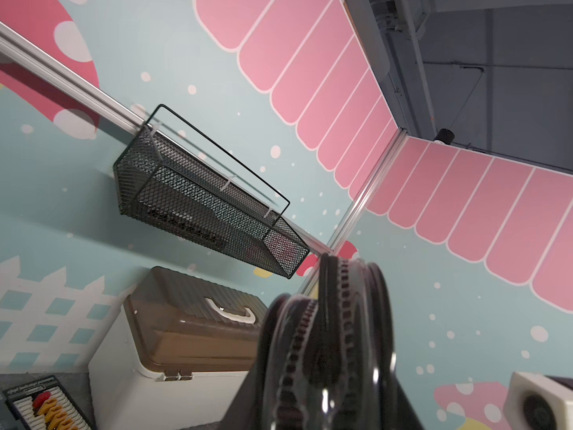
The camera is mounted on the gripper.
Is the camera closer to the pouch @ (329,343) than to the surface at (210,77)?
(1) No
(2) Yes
2
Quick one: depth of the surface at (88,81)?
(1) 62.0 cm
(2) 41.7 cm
2
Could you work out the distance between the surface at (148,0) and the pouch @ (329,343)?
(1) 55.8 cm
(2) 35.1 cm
1
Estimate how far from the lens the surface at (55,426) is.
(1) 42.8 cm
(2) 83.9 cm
1
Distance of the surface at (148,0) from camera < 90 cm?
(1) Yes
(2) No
1
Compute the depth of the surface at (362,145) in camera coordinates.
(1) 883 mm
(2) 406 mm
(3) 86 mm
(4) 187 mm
1
